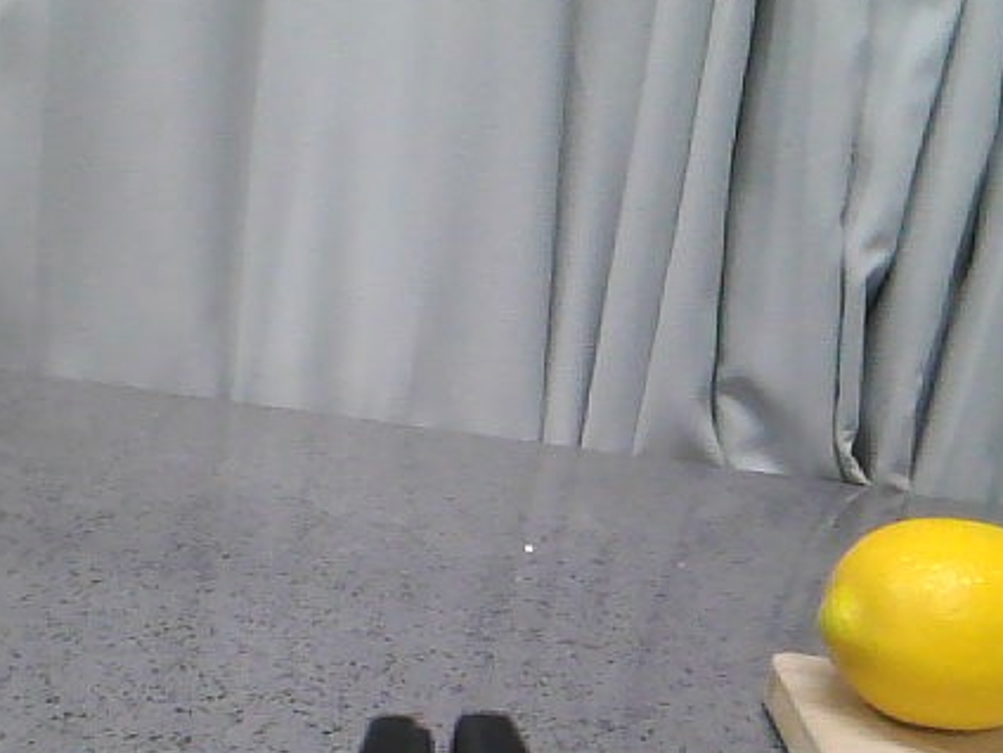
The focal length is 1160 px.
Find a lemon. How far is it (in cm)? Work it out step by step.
Location: (954, 621)
Edges: (958, 519), (958, 728)
Size in the image = 728 − 519 = 209 px
Physical size ≈ 6.3 cm
Distance = focal length × physical size / size in the image = 1160 × 6.3 / 209 = 35.0 cm
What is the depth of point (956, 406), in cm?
71.3
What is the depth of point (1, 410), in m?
0.629
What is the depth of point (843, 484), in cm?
72.4
